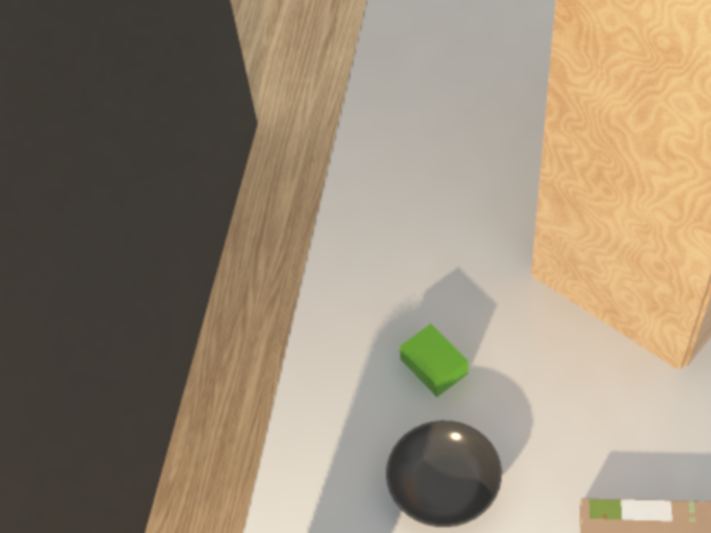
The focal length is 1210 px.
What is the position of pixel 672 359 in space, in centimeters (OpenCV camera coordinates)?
(32.5, 9.5, 122.6)

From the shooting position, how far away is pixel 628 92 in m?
0.989

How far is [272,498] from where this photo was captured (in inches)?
46.76

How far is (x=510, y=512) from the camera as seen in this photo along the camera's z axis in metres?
1.160

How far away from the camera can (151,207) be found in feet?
6.261

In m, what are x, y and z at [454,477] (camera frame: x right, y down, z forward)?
(0.098, 0.208, 1.181)

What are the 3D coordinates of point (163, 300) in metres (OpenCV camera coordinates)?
(-0.318, 0.056, 2.009)

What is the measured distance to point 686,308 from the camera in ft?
3.756

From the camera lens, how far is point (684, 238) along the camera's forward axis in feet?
3.510

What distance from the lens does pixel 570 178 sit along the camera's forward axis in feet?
3.710

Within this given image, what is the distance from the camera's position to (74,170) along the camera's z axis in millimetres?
1592

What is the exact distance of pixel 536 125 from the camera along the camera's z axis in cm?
142.4
